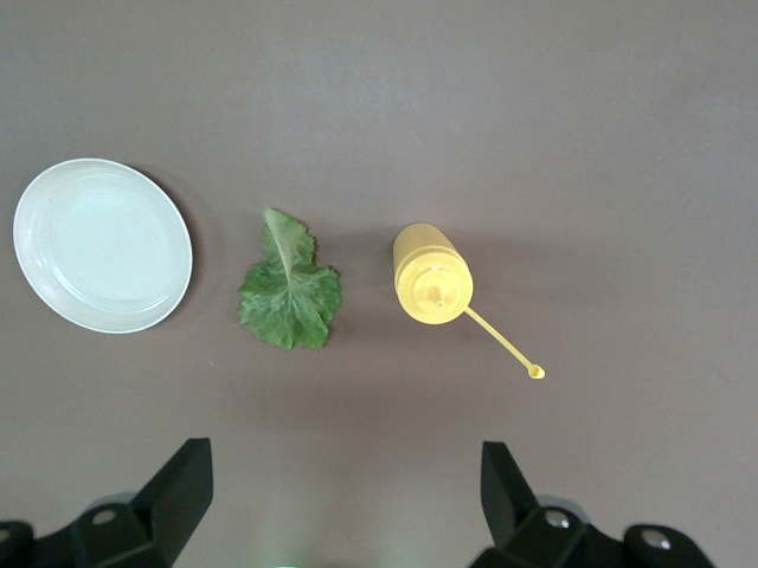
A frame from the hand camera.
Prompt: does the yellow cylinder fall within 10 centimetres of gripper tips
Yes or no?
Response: no

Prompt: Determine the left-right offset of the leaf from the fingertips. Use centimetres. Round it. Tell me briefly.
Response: Around 9 centimetres to the left.

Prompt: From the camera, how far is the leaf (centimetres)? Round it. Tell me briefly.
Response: Roughly 53 centimetres.

